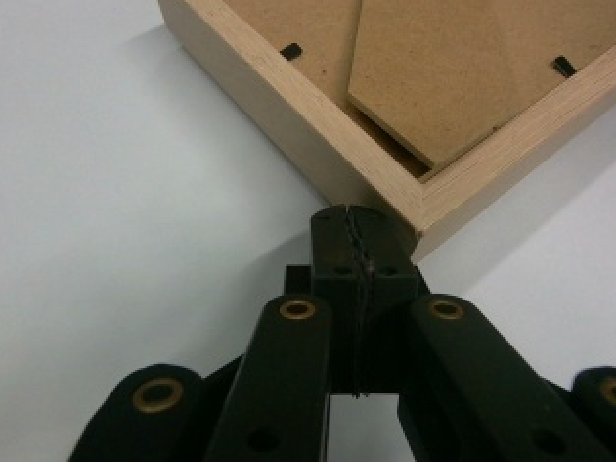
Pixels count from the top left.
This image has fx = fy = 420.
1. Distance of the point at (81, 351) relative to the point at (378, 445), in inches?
2.9 inches
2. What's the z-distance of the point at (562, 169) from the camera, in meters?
0.130 meters from the camera.
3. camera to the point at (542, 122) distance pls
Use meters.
I'd say 0.100 meters.
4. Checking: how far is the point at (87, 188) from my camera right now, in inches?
The point at (87, 188) sits about 5.0 inches away.
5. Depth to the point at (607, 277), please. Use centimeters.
Estimated at 11.4 centimeters.
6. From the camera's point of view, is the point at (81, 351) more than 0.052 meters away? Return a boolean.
true
